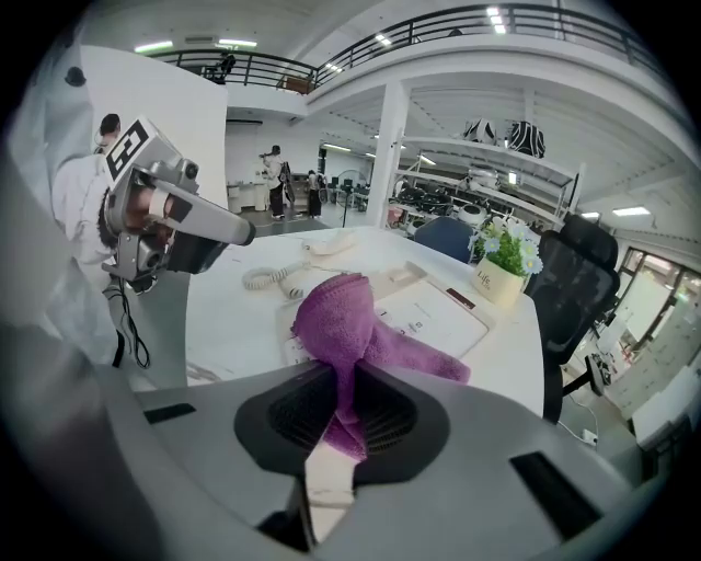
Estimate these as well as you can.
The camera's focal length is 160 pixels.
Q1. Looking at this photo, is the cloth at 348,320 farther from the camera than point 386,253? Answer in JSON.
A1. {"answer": false}

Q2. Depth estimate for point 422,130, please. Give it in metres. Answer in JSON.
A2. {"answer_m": 2.741}

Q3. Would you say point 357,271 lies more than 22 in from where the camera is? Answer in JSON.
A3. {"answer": false}

